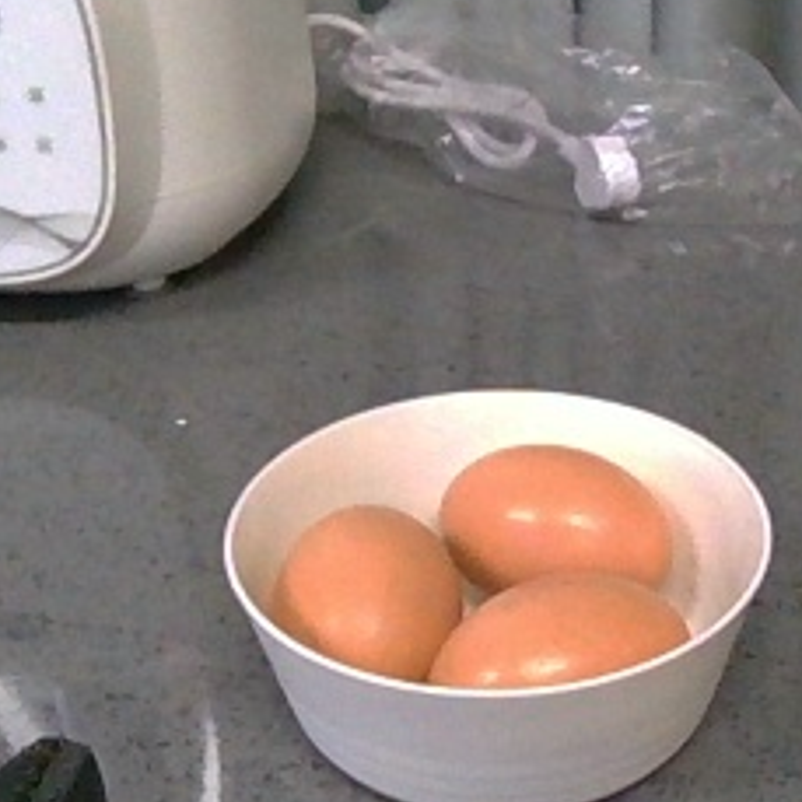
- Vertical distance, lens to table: 21.1 cm
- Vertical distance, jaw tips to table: 14.1 cm
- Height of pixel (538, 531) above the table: 3.5 cm
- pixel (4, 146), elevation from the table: 7.4 cm
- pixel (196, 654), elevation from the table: 0.0 cm
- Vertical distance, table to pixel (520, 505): 3.8 cm
